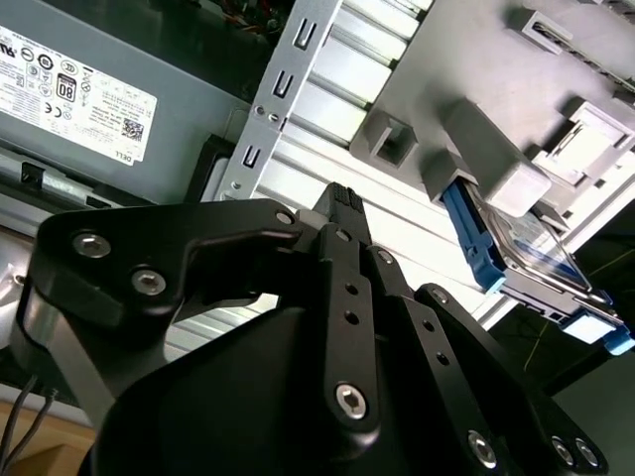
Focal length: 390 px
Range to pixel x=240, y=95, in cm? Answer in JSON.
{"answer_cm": 19.2}
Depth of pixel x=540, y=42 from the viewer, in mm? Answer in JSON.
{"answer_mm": 281}
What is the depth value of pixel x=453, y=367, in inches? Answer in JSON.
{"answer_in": 3.3}
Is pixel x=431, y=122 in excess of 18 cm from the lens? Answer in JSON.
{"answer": true}
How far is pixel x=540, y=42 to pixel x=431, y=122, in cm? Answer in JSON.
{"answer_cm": 9.6}
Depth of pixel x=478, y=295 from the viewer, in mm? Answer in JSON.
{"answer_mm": 458}
